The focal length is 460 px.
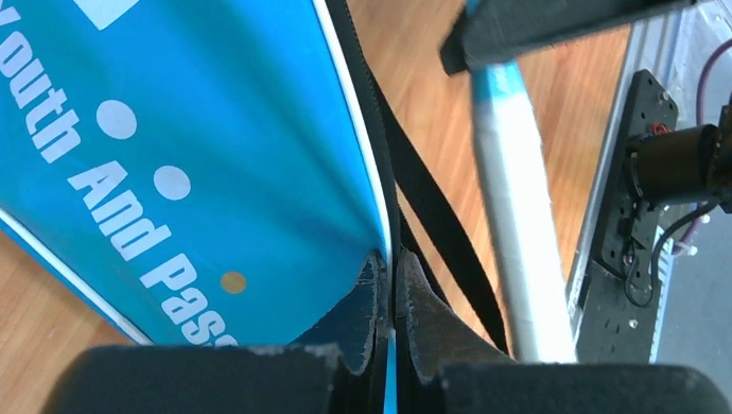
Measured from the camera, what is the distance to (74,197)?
0.180 m

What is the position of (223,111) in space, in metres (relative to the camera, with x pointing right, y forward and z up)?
(-0.046, 0.151, 0.031)

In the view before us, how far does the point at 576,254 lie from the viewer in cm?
35.4

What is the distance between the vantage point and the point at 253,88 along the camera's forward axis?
143 mm

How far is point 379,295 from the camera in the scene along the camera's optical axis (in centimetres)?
10.6

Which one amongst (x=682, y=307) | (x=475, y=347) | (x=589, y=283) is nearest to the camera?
(x=475, y=347)

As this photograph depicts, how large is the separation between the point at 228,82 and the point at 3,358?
0.454 feet

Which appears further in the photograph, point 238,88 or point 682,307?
point 682,307

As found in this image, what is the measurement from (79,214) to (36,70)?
0.053 meters

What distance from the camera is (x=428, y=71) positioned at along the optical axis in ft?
0.975

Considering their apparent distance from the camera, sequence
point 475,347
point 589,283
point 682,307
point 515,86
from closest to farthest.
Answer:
point 475,347
point 515,86
point 589,283
point 682,307

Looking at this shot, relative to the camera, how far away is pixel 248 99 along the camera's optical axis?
145mm

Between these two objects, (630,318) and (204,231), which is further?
(630,318)

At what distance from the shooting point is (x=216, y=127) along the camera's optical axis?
0.506 ft

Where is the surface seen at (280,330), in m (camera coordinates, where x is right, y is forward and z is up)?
(-0.031, 0.171, -0.046)

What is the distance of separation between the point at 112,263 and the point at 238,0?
0.115 metres

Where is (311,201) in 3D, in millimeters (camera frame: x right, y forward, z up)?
(-17, 149, 2)

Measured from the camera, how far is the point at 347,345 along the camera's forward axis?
0.256 ft

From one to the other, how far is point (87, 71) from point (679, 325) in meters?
0.493

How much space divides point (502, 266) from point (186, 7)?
0.149 meters

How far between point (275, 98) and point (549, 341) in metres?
0.147

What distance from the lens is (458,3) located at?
1.039 ft

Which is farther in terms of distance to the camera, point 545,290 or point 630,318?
point 630,318
